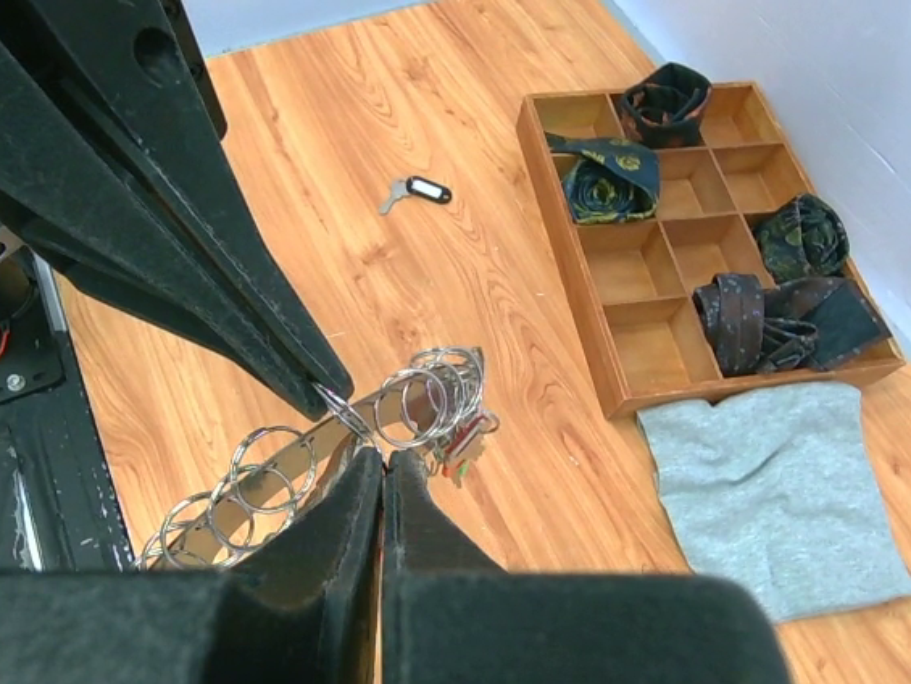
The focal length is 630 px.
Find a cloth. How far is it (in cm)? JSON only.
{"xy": [766, 483], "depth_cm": 50.1}
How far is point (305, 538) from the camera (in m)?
0.091
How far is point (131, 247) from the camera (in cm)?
11.6
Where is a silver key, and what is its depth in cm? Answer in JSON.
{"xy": [397, 192], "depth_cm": 64.0}
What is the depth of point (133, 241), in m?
0.116
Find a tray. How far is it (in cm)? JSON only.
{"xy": [631, 275], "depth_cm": 61.0}
